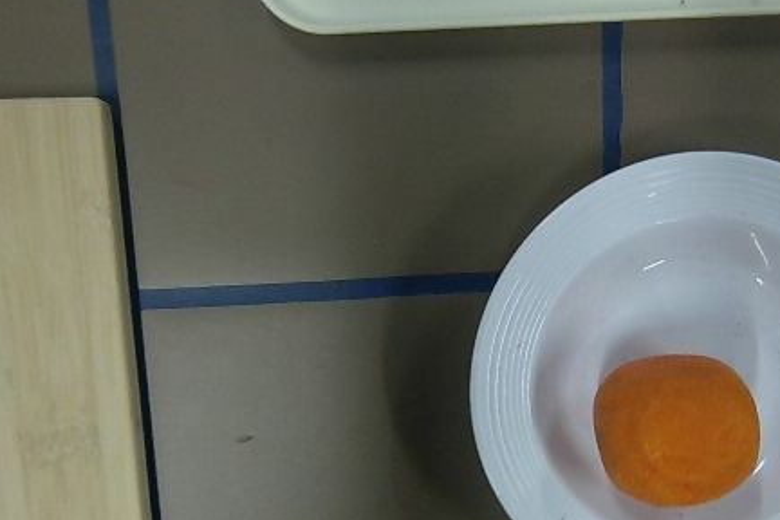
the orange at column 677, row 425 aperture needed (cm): 7
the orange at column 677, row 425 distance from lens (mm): 368
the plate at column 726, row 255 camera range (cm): 41
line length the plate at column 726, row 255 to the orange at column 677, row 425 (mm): 97
